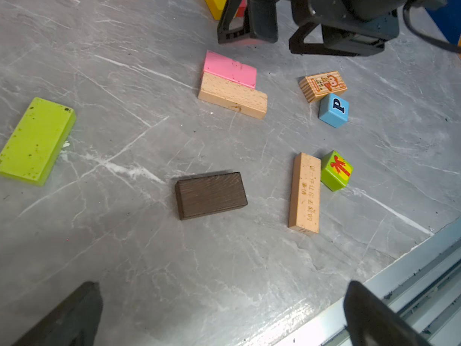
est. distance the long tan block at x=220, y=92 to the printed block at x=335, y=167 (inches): 5.7
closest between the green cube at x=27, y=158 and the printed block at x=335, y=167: green cube
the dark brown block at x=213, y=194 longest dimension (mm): 60
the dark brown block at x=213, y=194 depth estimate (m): 0.220
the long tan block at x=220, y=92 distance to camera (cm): 26.5
